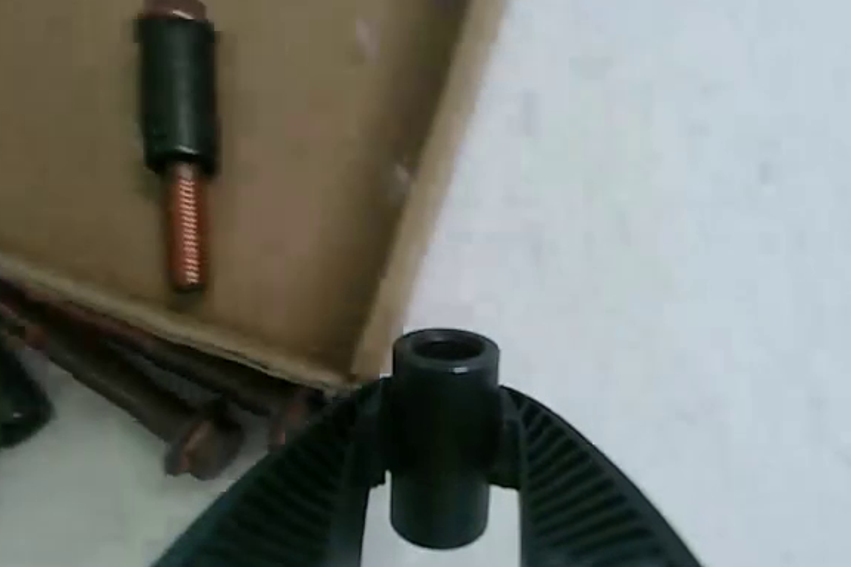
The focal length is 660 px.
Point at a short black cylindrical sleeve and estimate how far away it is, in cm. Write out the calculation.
Location: (443, 467)
Edge pixels: (432, 547), (455, 330)
Span in the image = √((455 − 432)² + (547 − 330)²) = 218 px
True span ≈ 4.0 cm
Depth = focal length × true span / span in the image = 660 × 4.0 / 218 = 12.1 cm
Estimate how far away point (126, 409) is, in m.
0.17
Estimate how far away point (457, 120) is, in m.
0.18
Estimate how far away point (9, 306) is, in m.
0.17
